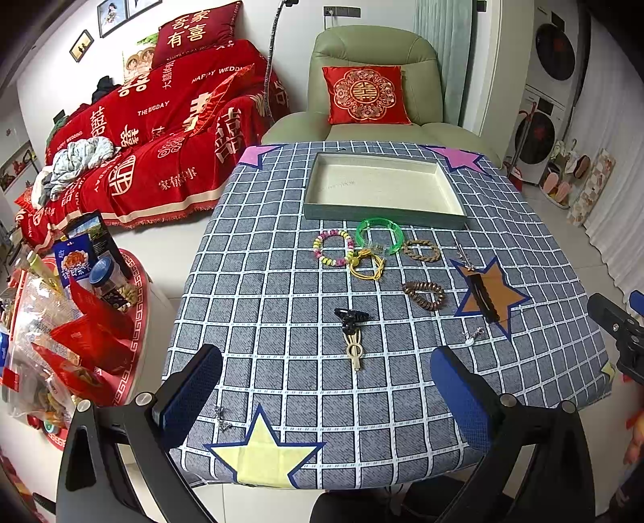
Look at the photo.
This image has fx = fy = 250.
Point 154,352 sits 539 millimeters from the camera.
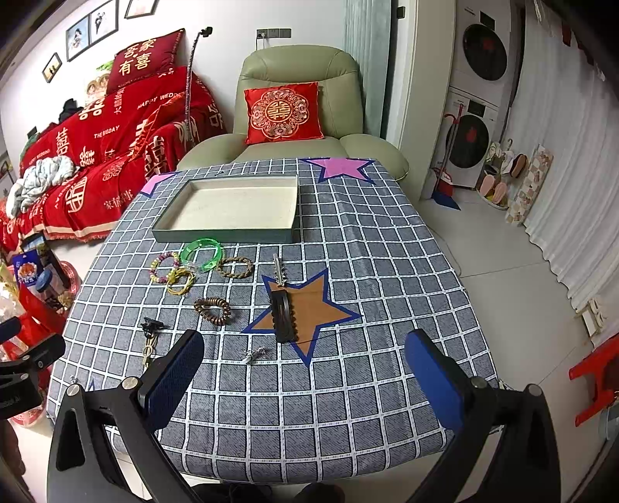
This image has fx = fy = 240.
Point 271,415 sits 236 millimeters from the camera.
